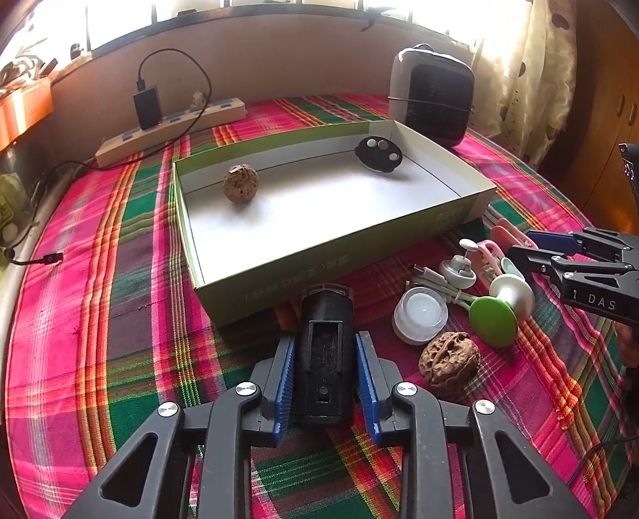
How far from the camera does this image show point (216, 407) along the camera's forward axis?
6.4cm

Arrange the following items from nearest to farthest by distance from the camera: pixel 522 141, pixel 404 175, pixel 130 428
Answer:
pixel 130 428, pixel 404 175, pixel 522 141

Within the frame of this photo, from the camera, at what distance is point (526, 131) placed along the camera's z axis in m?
0.543

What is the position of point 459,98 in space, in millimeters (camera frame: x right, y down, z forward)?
(177, -211, 254)

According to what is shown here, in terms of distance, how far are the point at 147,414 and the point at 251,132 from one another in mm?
337

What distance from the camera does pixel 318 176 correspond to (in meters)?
0.231

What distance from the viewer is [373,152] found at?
0.238m

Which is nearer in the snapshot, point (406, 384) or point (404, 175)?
point (406, 384)

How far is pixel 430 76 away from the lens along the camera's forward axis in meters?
0.237

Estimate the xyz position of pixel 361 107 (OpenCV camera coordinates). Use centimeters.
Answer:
(7.7, -29.1, 43.3)

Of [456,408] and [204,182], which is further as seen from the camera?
[204,182]

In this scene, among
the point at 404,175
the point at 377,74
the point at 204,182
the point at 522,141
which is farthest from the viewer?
the point at 522,141

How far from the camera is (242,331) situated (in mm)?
130

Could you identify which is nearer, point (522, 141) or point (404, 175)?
point (404, 175)

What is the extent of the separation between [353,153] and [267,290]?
0.200 meters

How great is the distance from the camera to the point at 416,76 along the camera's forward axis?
0.784ft

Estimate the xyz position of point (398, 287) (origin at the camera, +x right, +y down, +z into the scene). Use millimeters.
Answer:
(48, 16, 153)

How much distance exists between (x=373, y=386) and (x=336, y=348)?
0.094ft

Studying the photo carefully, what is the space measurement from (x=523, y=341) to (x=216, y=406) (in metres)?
0.176

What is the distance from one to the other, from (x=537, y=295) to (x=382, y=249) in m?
0.138

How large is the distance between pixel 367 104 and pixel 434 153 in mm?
300

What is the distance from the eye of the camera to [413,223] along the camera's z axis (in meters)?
0.153

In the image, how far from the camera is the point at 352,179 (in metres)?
0.231
